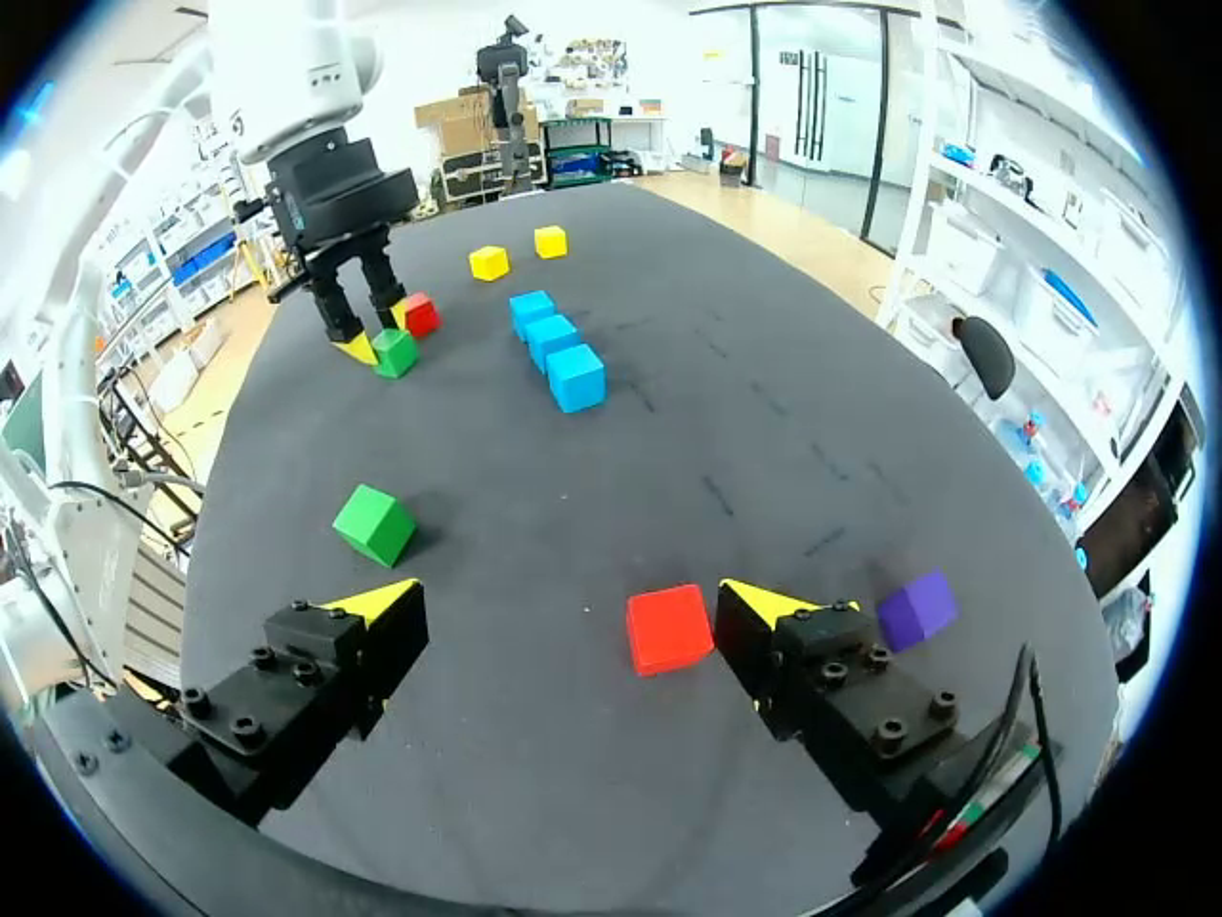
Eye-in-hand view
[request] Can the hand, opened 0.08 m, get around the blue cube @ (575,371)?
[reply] yep
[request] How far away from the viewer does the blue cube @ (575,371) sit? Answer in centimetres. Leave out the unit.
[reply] 25.1
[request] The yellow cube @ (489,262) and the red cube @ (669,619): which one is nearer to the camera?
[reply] red cube
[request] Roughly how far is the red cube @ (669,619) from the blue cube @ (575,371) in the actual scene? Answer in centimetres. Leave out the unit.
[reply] 16.0
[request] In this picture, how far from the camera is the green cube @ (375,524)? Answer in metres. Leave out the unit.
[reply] 0.185
